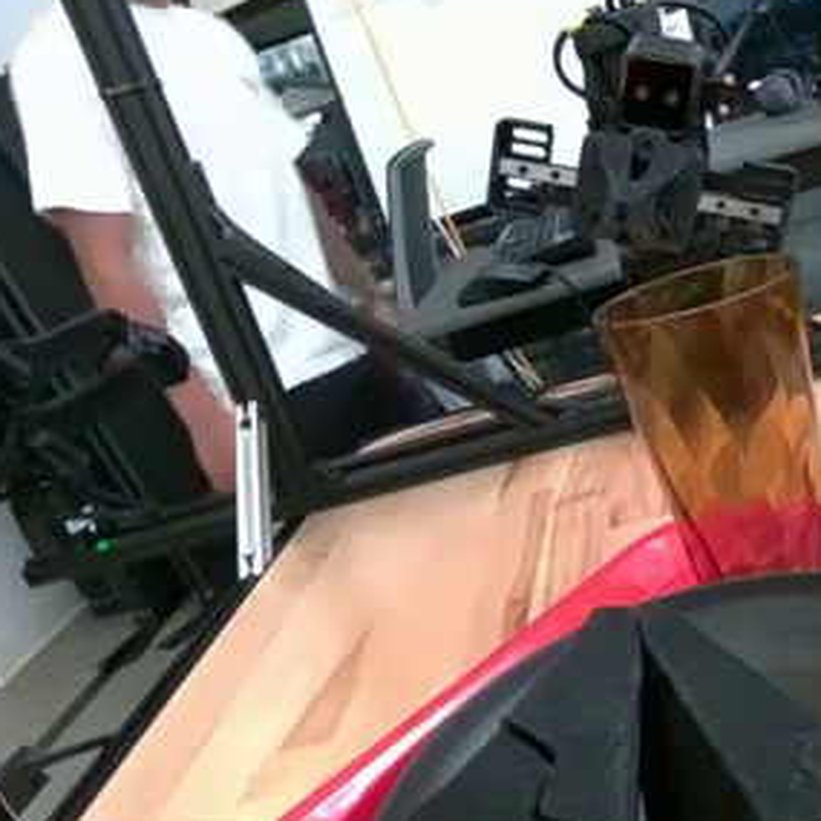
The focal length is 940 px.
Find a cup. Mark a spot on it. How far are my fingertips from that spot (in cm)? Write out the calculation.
Where the fingertips would meet: at (642, 644), depth ≈ 10.9 cm
Cup: at (704, 338), depth ≈ 40.1 cm
Forward = object depth − fingertip depth = 40.1 − 10.9 = 29.2 cm
Right of the fingertips ≈ 5.5 cm
Down from the fingertips ≈ -8.1 cm
Straight-line distance = √(forward² + right² + down²) = √(29.2² + 5.5² + (-8.1)²) = 30.8 cm
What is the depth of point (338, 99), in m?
3.05
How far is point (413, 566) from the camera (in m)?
0.64
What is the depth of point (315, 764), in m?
0.46
